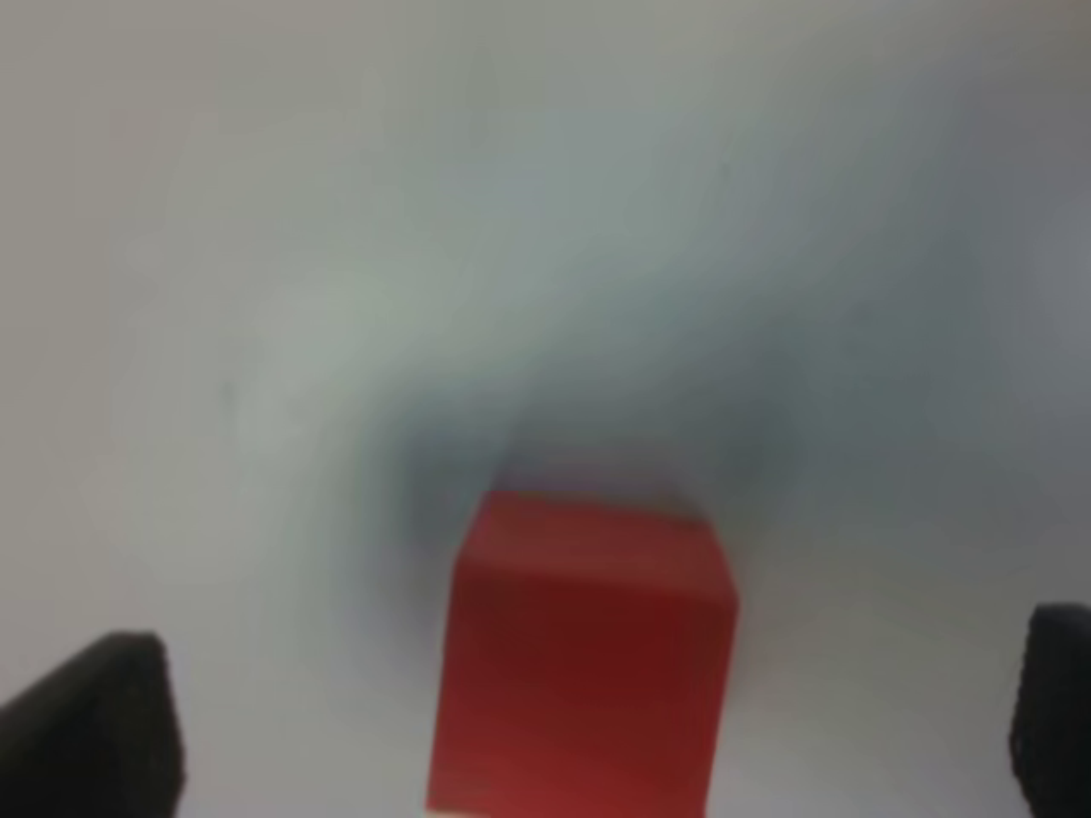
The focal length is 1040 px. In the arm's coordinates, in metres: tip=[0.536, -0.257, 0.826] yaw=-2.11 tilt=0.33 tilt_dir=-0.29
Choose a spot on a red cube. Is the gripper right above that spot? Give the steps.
Red cube: pixel (583, 656)
Spot straight below the gripper: (575, 609)
Offset right in the image: about 0.001 m
Offset up in the image: about -0.007 m
Image right, in the arm's axes = (cos(yaw), sin(yaw)) = (cos(-2.11), sin(-2.11)) = (-0.513, -0.858)
Image up, in the arm's axes = (-sin(yaw), cos(yaw)) = (0.858, -0.513)
Move = offset right * image right + offset up * image up = 0.001 * (-0.513, -0.858) + (-0.007) * (0.858, -0.513) = (-0.007, 0.003) m
New position = tip + move = (0.536, -0.257) + (-0.007, 0.003) = (0.529, -0.254) m
Distance to move = sqrt((-0.007)^2 + 0.003^2) = 0.008 m
Lined up (within 0.02 m)? 0.008 < 0.02, so yes
